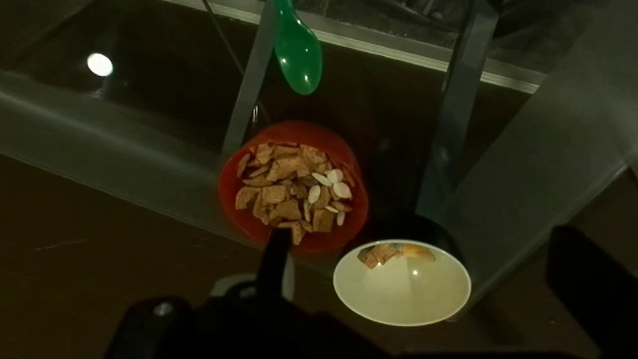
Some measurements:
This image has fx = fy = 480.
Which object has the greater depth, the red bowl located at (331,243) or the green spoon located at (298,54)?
red bowl
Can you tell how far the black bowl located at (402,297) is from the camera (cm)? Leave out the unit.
43.3
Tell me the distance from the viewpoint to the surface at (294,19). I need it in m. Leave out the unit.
0.324
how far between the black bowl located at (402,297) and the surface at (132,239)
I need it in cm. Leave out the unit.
31.3
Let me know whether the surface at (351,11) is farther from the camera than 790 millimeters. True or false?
True
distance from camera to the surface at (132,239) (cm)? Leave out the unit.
54.8
